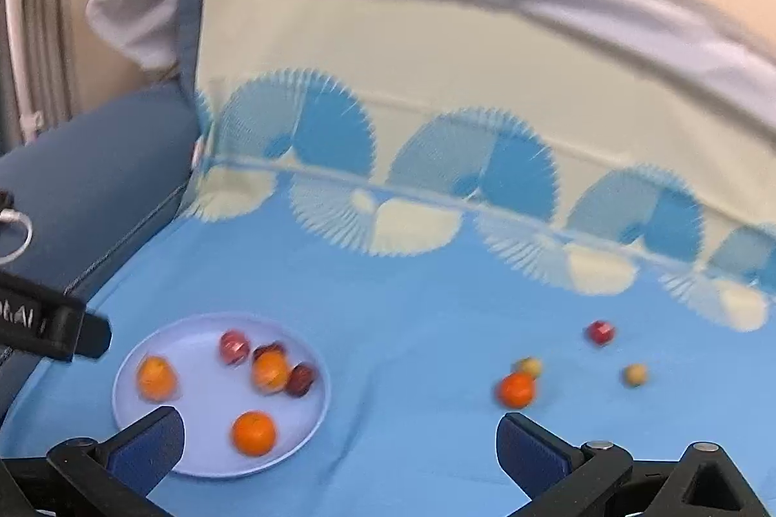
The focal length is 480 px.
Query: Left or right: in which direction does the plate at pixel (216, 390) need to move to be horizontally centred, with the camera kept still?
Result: right
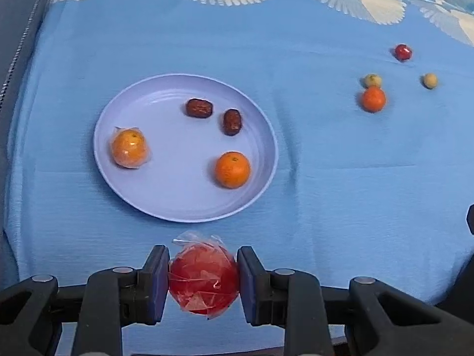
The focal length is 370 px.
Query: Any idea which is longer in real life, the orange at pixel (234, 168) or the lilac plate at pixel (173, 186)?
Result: the lilac plate
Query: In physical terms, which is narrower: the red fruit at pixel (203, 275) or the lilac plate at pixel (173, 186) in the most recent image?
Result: the red fruit
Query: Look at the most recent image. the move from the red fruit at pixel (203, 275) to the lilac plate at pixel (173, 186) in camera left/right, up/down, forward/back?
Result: 1 inch left, 1 inch up, 10 inches forward
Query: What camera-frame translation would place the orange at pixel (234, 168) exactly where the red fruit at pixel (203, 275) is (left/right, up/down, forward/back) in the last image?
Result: 1 inch left, 1 inch down, 10 inches back
